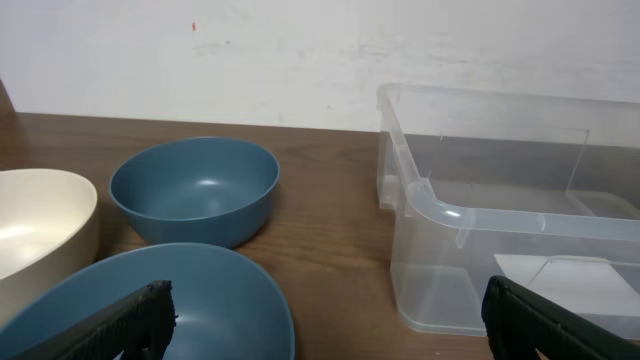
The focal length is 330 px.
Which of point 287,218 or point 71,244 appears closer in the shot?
point 71,244

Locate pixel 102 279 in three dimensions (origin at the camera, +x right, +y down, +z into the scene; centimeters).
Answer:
(-16.2, 7.3, 23.6)

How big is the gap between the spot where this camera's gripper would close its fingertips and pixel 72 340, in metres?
0.058

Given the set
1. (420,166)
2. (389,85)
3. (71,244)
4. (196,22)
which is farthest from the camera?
(196,22)

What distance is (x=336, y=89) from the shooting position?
1.857 ft

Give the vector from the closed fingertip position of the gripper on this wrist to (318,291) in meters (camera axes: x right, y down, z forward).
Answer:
(-0.003, 0.067, 0.199)

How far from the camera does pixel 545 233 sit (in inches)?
7.34

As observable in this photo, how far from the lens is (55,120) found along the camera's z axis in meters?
0.570

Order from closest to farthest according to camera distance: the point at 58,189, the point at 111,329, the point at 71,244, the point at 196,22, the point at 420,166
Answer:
the point at 111,329, the point at 71,244, the point at 58,189, the point at 420,166, the point at 196,22

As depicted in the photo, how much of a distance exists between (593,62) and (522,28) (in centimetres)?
14.2

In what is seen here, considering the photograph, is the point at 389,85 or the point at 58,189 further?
the point at 389,85

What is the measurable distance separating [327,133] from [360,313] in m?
0.372

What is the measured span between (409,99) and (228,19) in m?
0.315

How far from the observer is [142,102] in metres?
0.584

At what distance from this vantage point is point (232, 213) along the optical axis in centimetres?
29.2

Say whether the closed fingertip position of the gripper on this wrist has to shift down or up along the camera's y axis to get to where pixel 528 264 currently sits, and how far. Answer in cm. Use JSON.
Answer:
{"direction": "down", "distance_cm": 2.0}

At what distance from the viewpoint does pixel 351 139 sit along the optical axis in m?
0.576

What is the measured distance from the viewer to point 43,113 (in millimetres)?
592

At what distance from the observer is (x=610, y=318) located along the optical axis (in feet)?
0.775

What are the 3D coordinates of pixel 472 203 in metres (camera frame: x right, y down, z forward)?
(0.198, 0.030, 0.426)

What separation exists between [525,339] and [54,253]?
28.8cm

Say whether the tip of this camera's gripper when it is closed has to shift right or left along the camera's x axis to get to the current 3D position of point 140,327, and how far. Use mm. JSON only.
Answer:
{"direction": "left", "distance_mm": 46}

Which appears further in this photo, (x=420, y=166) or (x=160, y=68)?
(x=160, y=68)

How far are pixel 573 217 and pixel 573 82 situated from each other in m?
0.498

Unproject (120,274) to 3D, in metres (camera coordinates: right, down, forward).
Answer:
(-0.153, 0.071, 0.244)

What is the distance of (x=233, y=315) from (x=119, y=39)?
510 millimetres

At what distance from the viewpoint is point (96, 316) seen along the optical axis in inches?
2.84
